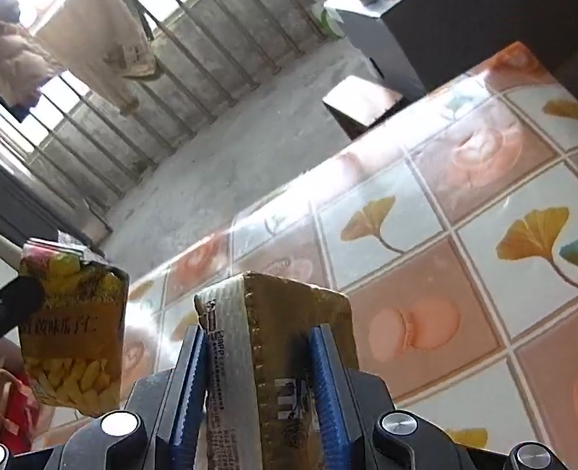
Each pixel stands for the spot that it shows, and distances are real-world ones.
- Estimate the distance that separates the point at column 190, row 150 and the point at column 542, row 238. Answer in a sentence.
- Measured point to point, the point at column 190, row 150 and the point at column 542, row 238 are 2.21 meters apart.
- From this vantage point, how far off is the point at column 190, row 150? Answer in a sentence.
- From the lens, the point at column 190, row 150 is about 2.29 meters away.
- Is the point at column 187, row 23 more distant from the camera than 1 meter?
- Yes.
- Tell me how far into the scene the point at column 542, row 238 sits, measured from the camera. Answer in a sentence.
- In camera coordinates, the point at column 542, row 238 has a depth of 0.24 meters.
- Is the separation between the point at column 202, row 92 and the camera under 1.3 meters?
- No.
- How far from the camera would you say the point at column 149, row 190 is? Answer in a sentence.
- Measured from the camera, the point at column 149, row 190 is 2.33 meters away.
